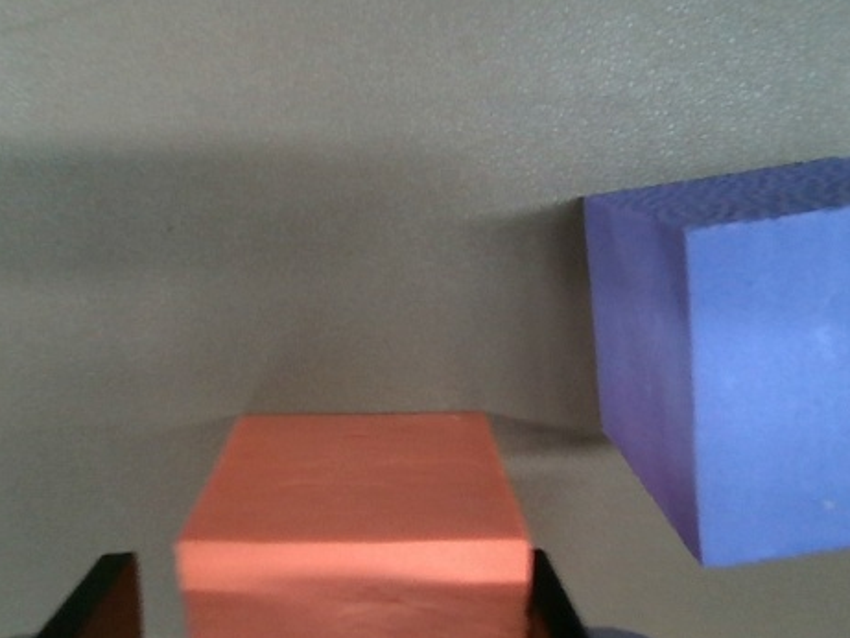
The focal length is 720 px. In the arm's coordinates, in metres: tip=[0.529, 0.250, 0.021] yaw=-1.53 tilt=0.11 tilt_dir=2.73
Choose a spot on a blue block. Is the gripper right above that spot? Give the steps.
Blue block: at (775, 307)
Where the gripper would land: (324, 570)
Offset right in the picture: about 0.077 m
Offset up in the picture: about 0.069 m
Picture right, in the arm's axes = (cos(yaw), sin(yaw)) = (cos(-1.53), sin(-1.53)) = (0.041, -0.999)
Picture up, in the arm's axes = (-sin(yaw), cos(yaw)) = (0.999, 0.041)
Move = offset right * picture right + offset up * picture up = 0.077 * (0.041, -0.999) + 0.069 * (0.999, 0.041) = (0.072, -0.074) m
New position = tip + move = (0.529, 0.250) + (0.072, -0.074) = (0.601, 0.176) m
Length of the move = sqrt(0.072^2 + (-0.074)^2) = 0.103 m
Lined up (within 0.02 m)? 0.103 >= 0.02, so no
